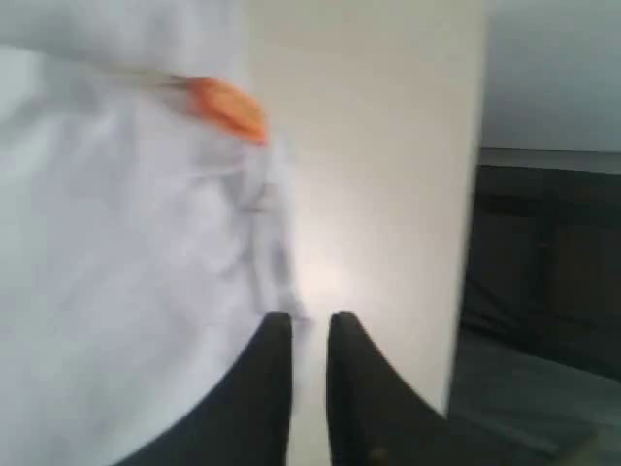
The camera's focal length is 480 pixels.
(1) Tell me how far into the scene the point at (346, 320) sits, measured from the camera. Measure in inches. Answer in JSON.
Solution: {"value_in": 4.3}
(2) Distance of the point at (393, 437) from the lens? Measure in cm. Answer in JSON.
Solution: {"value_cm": 6.7}
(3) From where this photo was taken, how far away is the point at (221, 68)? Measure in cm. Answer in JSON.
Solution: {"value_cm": 22.3}
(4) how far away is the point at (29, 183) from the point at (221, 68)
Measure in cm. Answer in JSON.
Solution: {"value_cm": 9.9}
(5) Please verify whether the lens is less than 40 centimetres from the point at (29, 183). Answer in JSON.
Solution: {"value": true}
